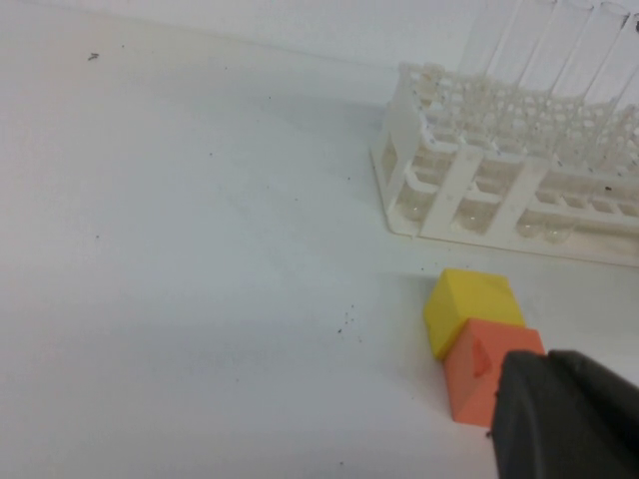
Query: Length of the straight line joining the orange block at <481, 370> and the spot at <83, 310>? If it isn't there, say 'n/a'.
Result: ~194 mm
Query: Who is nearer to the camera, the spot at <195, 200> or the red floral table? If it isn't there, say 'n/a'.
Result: n/a
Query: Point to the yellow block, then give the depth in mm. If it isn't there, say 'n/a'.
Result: <468, 302>, 312 mm
